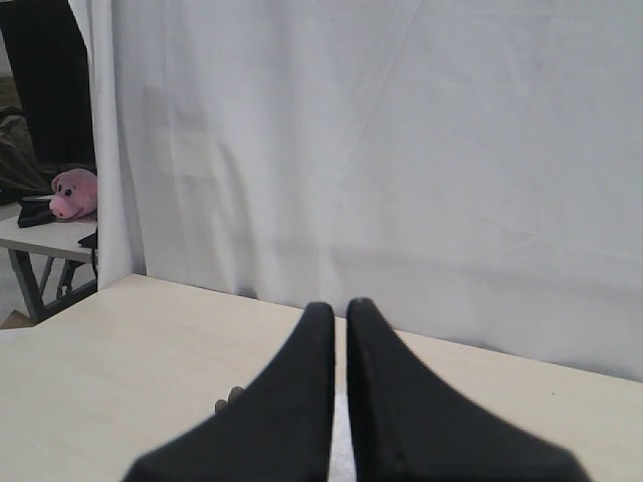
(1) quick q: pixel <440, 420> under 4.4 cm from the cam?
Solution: No
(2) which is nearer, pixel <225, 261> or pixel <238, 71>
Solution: Looks like pixel <238, 71>.
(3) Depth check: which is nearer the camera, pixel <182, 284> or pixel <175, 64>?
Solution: Going with pixel <175, 64>.
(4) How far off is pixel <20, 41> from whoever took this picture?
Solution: Its depth is about 100.2 cm.
